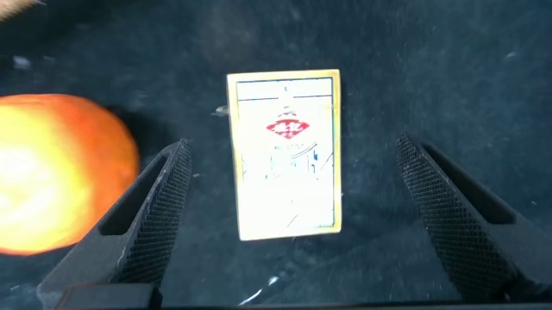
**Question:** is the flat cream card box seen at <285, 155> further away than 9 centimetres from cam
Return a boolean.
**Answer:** True

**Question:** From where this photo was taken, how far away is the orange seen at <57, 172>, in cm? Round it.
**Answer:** 11 centimetres.

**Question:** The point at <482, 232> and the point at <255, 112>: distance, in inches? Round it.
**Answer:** 4 inches.

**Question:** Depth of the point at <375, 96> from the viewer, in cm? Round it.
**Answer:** 17 centimetres.

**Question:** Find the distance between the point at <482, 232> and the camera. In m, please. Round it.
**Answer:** 0.07 metres.

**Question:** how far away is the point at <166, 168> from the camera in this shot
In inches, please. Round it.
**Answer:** 4 inches.

